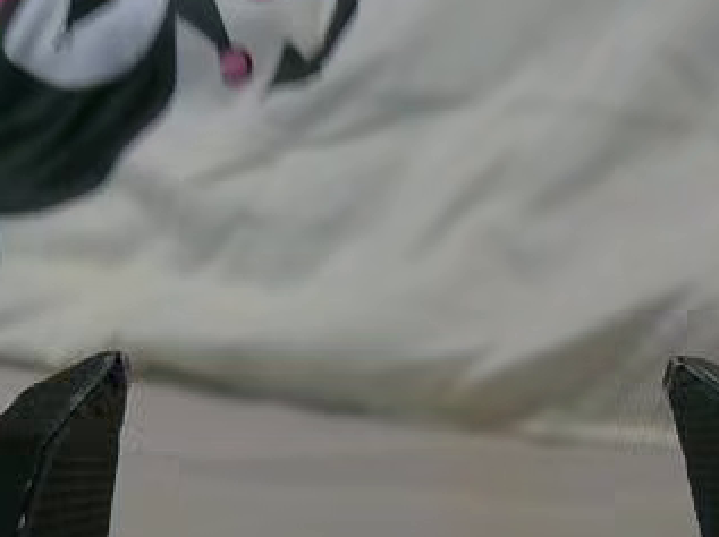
The spot at pixel (55, 436) is how far from the camera in cm? A rough figure will do. 9 centimetres
The spot at pixel (180, 103) is how far from the camera in cm? A rough figure will do. 28 centimetres
The spot at pixel (522, 442) is how far from the camera in cm? A rough figure will do. 24 centimetres
The spot at pixel (568, 495) is how far from the camera in cm? A rough figure will do. 23 centimetres
